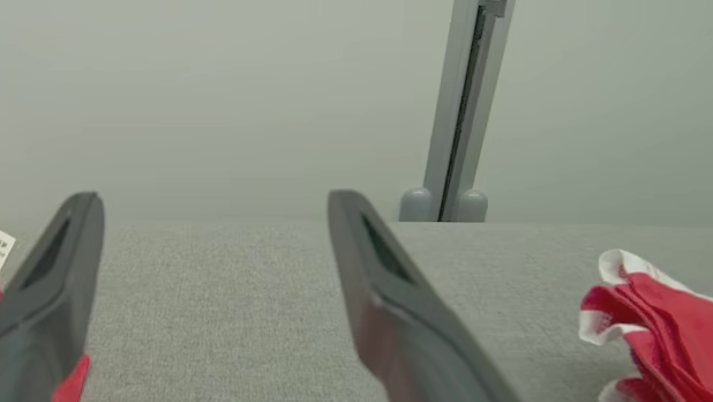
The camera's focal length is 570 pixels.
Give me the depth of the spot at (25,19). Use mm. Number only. 610
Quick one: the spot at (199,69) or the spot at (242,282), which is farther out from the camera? spot at (199,69)
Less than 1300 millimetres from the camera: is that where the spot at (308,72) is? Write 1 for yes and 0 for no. 1
